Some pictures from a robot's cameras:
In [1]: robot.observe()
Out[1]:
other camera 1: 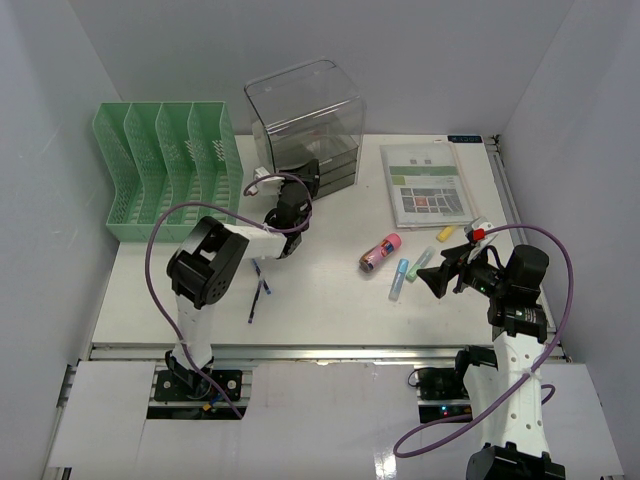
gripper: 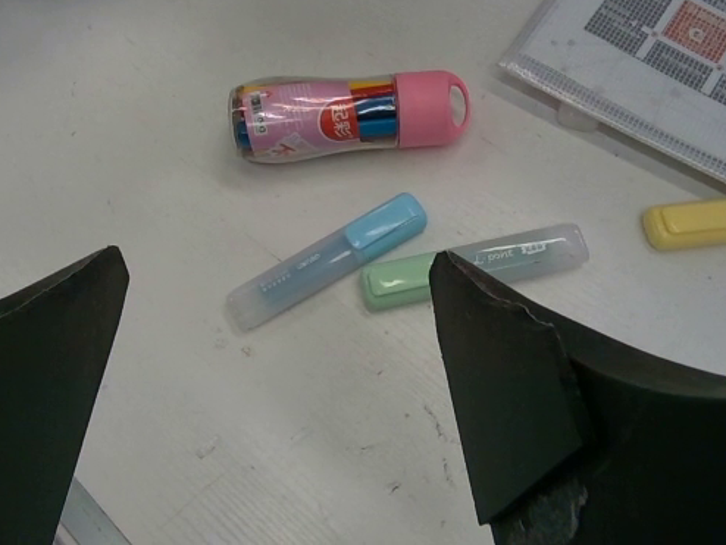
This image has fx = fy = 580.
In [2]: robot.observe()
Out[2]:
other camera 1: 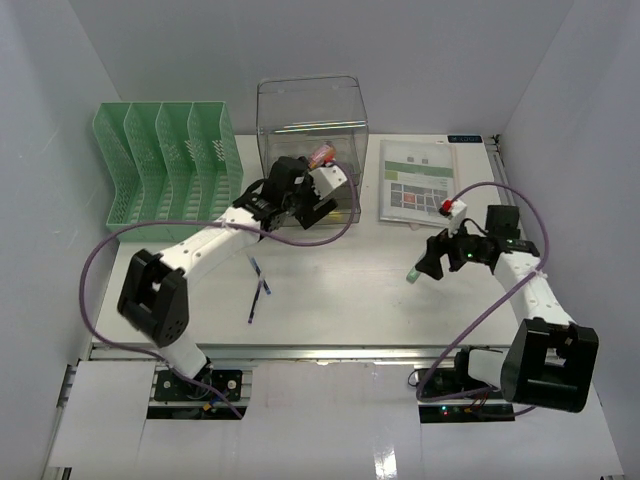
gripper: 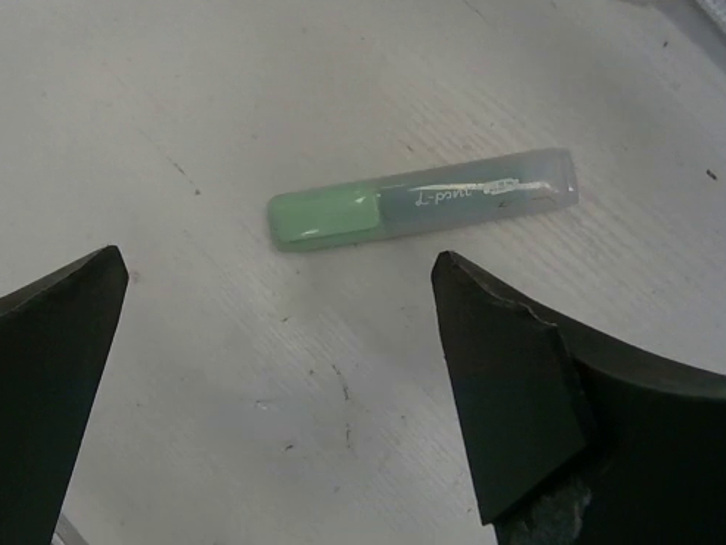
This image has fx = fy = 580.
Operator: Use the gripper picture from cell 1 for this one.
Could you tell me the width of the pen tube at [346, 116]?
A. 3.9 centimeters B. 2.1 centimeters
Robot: A. 3.9 centimeters
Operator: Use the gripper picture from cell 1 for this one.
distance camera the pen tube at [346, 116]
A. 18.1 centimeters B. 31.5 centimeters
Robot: B. 31.5 centimeters
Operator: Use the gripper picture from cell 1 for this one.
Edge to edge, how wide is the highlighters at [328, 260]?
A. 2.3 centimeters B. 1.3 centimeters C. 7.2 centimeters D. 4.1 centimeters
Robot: A. 2.3 centimeters
